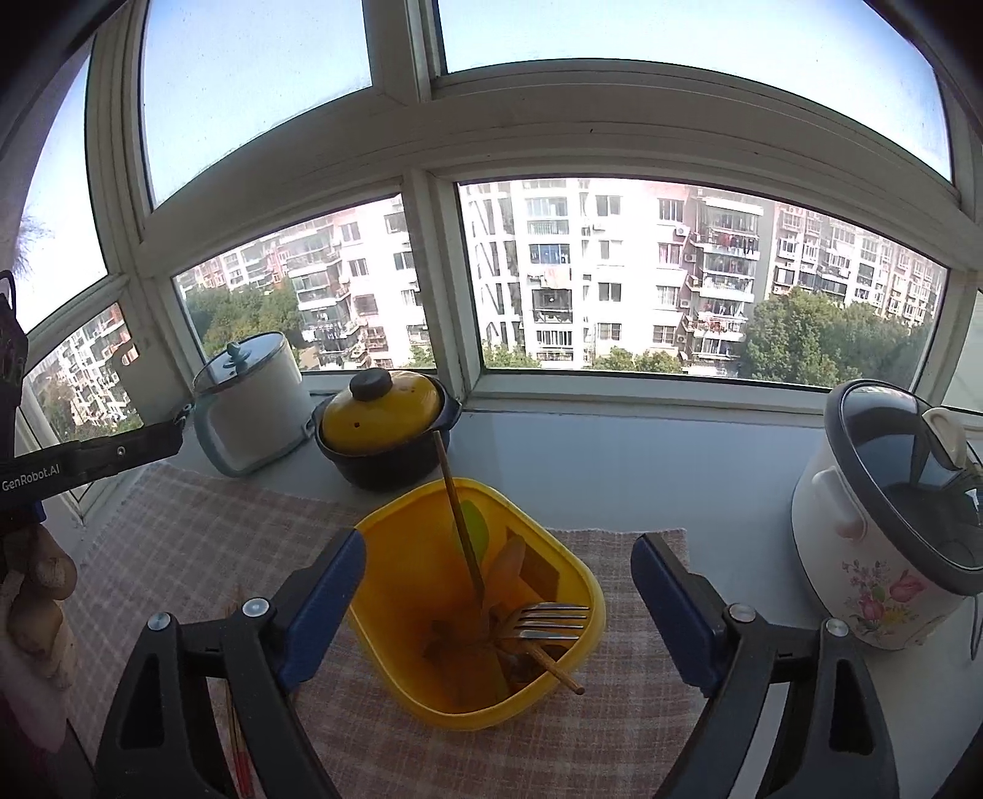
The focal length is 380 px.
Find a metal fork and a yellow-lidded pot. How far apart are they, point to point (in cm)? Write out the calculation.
Metal fork: pixel (527, 625), depth: about 17.7 cm
Yellow-lidded pot: pixel (384, 409), depth: about 39.7 cm
Difference in the image plane: about 18.4 cm
Depth difference = 39.7 - 17.7 = 22.0 cm
Total distance = sqrt(difference in the image plane^2 + depth difference^2) = sqrt(18.4^2 + 22.0^2) = 28.7 cm
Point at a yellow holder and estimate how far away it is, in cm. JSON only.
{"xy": [415, 581], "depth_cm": 26.3}
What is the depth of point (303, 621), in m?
0.068
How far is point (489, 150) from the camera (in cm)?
31.9
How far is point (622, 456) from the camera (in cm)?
43.8
